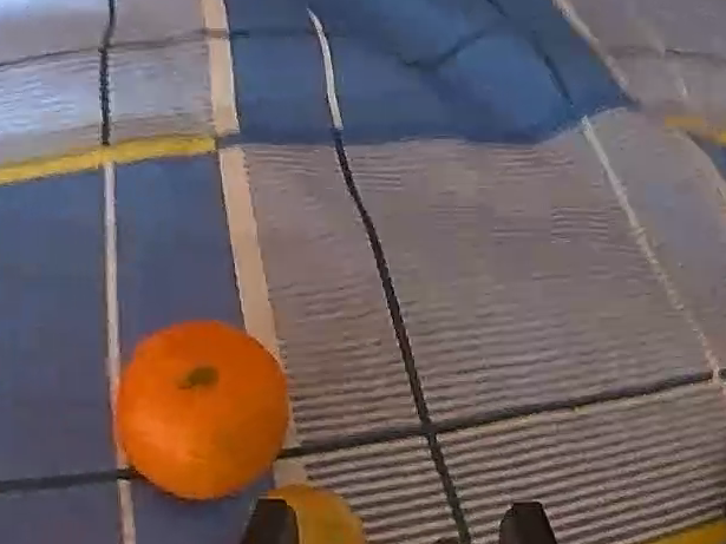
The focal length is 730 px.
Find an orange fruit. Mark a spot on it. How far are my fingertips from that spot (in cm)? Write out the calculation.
Where the fingertips would meet: at (391, 519), depth ~ 13.1 cm
Orange fruit: at (200, 415), depth ~ 14.4 cm
Forward = object depth - fingertip depth = 14.4 - 13.1 = 1.3 cm
Right of the fingertips ~ -3.9 cm
Down from the fingertips ~ -1.7 cm
Total distance = sqrt(forward**2 + right**2 + down**2) = sqrt(1.3**2 + (-3.9)**2 + (-1.7)**2) = 4.4 cm
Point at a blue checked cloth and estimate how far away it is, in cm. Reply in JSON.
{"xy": [541, 224], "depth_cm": 23.3}
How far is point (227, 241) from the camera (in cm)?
21.0
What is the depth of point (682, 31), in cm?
32.4
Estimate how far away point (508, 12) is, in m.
0.291
